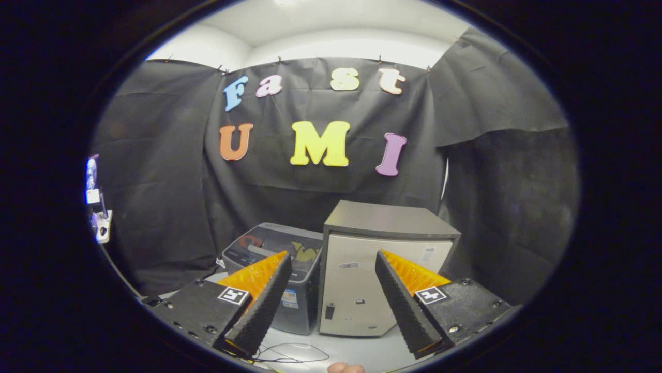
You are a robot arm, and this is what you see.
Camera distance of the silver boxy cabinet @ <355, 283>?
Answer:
Along the camera's viewing axis, the silver boxy cabinet @ <355, 283> is 37.7 centimeters out.
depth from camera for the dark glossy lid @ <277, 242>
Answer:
As far as I can tell, the dark glossy lid @ <277, 242> is 66.7 centimeters from the camera.
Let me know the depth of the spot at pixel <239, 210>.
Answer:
From the lens, the spot at pixel <239, 210> is about 108.1 centimeters away.
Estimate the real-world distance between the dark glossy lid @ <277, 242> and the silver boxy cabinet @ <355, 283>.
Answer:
Measured point to point, the dark glossy lid @ <277, 242> and the silver boxy cabinet @ <355, 283> are 42.5 centimeters apart.
